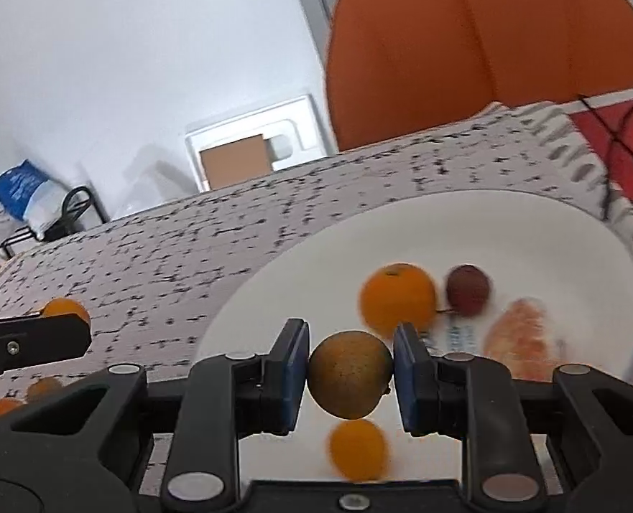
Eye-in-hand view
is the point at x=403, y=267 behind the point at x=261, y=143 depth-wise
No
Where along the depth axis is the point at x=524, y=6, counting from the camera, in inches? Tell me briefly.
Its depth is about 26.3 in.
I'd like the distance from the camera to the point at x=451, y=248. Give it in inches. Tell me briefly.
I'd estimate 11.4 in.
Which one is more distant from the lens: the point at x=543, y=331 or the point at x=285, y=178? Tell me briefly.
The point at x=285, y=178, it's more distant.
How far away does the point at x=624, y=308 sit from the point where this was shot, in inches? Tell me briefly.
It's 7.2 in away.
